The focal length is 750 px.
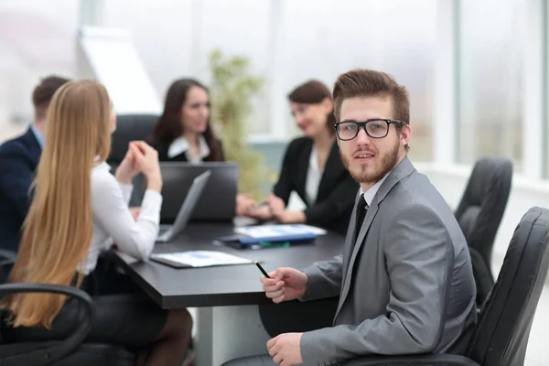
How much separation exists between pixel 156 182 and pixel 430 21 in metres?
5.88

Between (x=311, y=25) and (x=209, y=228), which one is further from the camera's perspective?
(x=311, y=25)

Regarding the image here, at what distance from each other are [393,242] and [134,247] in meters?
1.13

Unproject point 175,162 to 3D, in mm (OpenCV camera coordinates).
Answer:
(-532, -110, 4016)

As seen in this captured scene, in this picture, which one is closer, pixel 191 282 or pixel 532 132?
pixel 191 282

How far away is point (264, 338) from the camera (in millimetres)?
2271

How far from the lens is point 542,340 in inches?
163

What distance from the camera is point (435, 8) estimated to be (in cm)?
788

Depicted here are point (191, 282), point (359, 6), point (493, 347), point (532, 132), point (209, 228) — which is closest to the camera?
point (493, 347)

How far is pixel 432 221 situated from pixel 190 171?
1901mm

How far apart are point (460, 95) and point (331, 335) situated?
654 centimetres

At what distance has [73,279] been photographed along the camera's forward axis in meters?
2.47

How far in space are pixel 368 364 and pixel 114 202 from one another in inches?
46.5

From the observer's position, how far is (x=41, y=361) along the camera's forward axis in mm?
2305

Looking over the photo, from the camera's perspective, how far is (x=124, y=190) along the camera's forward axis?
296 centimetres

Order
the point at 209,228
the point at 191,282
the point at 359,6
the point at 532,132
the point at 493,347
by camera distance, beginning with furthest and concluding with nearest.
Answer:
the point at 359,6 → the point at 532,132 → the point at 209,228 → the point at 191,282 → the point at 493,347

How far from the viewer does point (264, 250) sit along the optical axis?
2.78 meters

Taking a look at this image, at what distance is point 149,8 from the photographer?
7965mm

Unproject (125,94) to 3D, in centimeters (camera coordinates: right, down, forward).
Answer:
(-115, -68, 578)

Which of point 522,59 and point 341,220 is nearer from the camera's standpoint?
point 341,220

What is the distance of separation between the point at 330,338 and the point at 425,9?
22.5ft

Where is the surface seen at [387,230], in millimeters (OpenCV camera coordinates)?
(252, 105, 1671)

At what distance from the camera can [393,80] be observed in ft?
5.78
